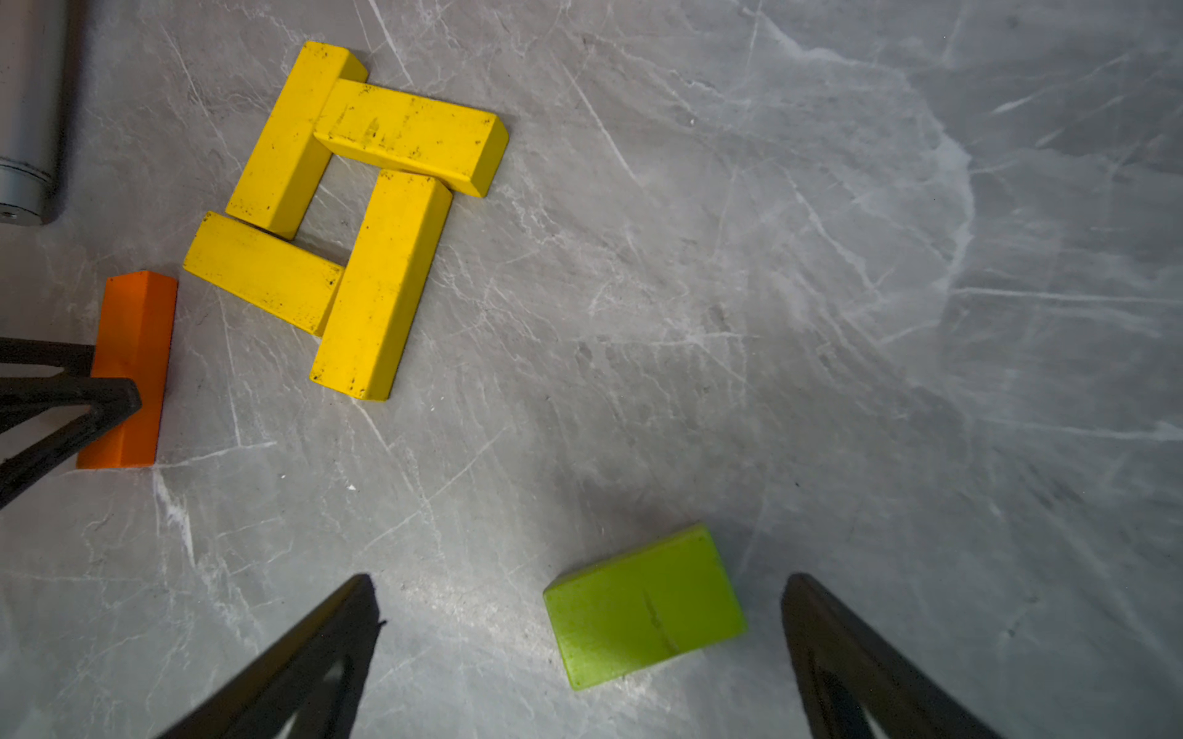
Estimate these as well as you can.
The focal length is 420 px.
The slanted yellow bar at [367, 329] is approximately 3.3 centimeters in width.
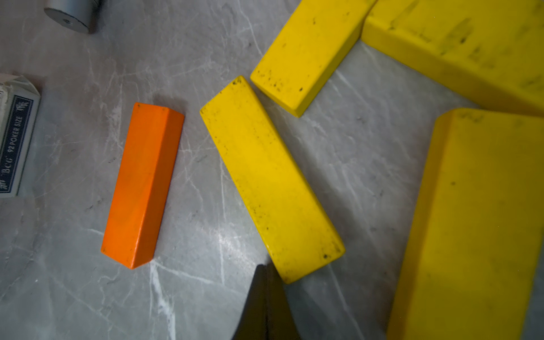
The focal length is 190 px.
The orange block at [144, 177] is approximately 3.1 centimeters in width.
